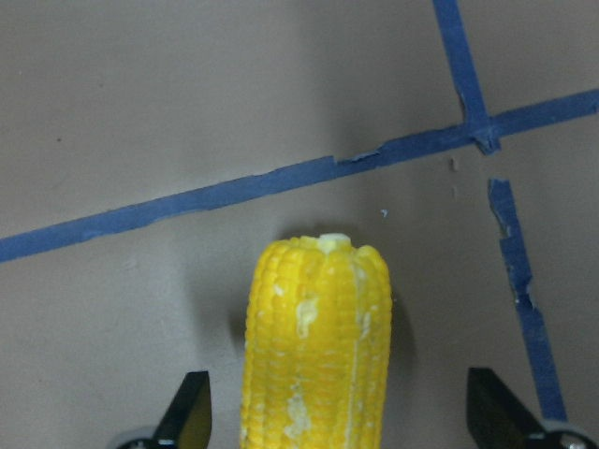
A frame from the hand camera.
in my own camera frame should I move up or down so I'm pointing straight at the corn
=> up
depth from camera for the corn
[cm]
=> 13.7 cm
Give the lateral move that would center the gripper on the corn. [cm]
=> left: 0.7 cm
